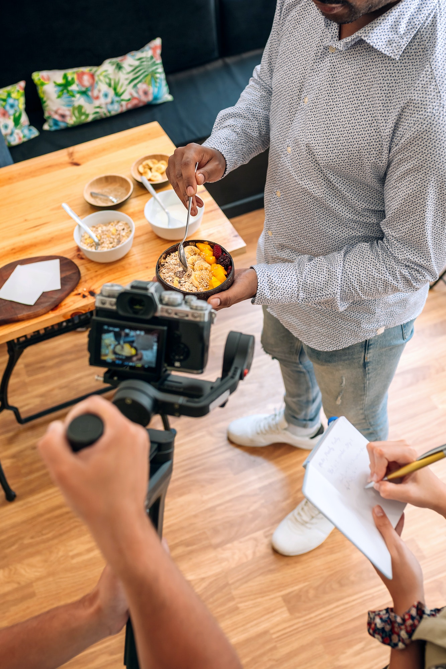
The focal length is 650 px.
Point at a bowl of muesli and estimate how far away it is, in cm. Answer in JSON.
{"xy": [199, 269], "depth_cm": 107.2}
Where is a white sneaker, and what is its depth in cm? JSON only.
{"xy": [271, 431], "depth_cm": 164.4}
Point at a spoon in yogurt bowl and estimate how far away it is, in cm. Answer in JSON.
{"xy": [181, 244], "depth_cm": 107.0}
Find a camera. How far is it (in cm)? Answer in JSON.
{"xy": [149, 330], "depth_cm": 76.9}
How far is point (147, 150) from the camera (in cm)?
158.6
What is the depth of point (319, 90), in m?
0.97
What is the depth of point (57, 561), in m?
1.51
